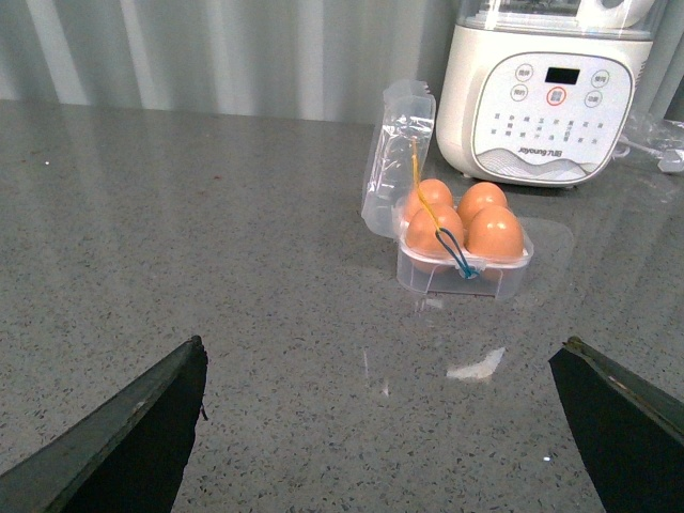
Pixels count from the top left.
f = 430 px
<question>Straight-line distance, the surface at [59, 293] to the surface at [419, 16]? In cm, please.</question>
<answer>61.6 centimetres</answer>
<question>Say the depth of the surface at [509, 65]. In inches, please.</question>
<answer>16.8 inches</answer>
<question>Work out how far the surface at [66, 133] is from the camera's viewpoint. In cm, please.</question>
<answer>62.6 centimetres</answer>
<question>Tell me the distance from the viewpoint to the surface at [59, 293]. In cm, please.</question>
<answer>30.8 centimetres</answer>
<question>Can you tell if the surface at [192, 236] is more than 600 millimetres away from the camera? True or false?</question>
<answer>false</answer>
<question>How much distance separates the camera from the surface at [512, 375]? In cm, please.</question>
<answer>26.0 centimetres</answer>
